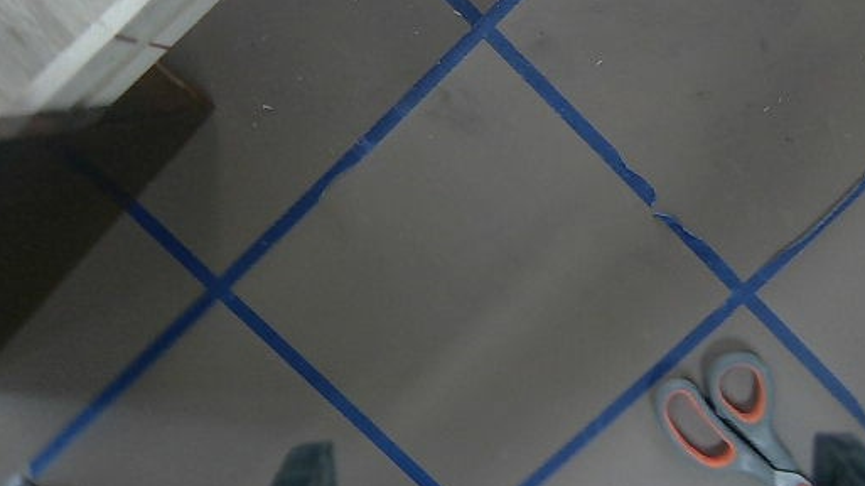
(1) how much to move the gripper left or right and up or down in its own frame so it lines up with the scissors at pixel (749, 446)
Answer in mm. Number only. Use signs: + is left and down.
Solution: (-143, 158)
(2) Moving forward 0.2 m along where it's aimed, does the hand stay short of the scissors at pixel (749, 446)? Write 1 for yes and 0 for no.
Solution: 1
